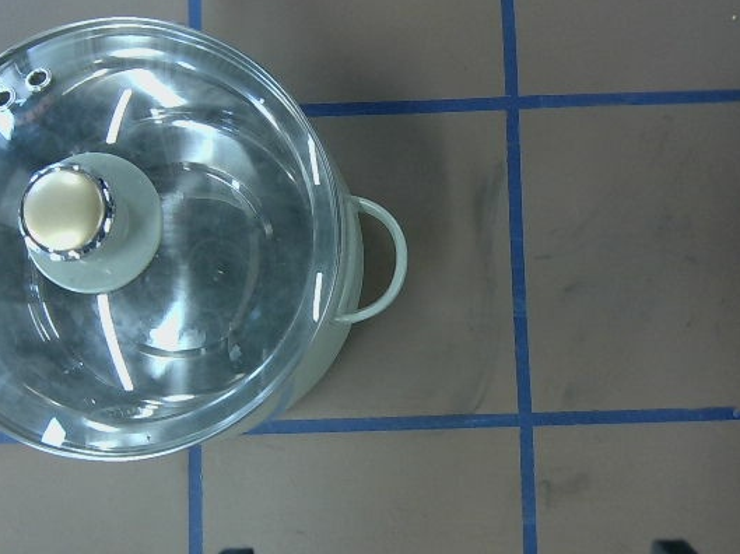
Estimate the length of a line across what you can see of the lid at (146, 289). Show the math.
Real size ~ 23.8 cm
Opposite edges: (146, 20), (146, 455)
Size in the image = 455 - 20 = 435 px
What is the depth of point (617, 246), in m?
0.48
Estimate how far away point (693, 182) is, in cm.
48.1
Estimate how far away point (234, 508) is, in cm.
47.0
